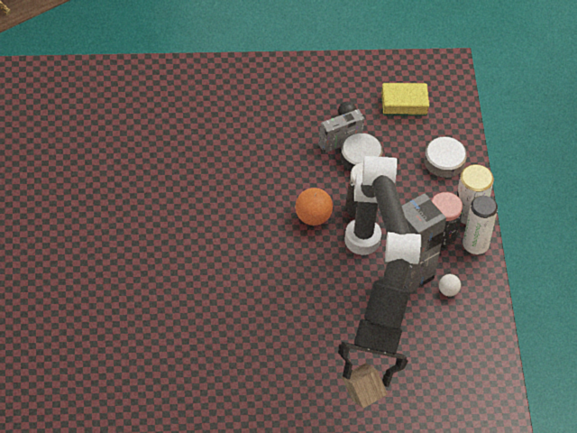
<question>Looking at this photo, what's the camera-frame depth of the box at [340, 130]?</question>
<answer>About 4.52 m</answer>
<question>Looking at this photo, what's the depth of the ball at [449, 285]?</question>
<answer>About 4.34 m</answer>
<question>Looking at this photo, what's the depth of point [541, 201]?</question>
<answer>About 5.47 m</answer>
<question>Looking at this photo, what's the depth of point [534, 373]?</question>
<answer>About 5.17 m</answer>
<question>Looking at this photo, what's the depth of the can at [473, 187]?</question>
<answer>About 4.38 m</answer>
